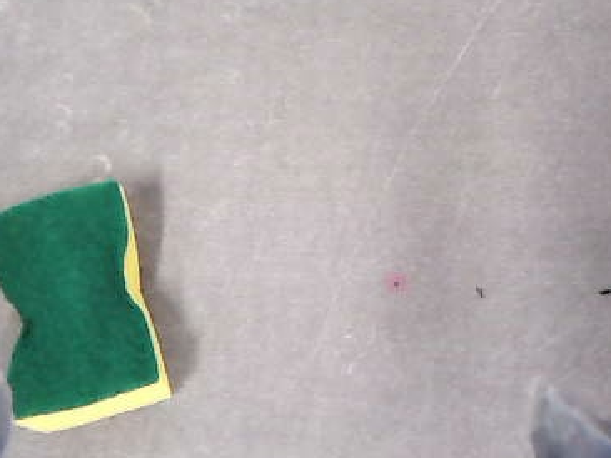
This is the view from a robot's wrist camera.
Hit the sponge sideways toward the farthest side edge of the frame. Which way is that, left or right?
right
In a sideways sweep starting at the far right edge of the camera view, does the gripper line up with the sponge before or after its current spot?
after
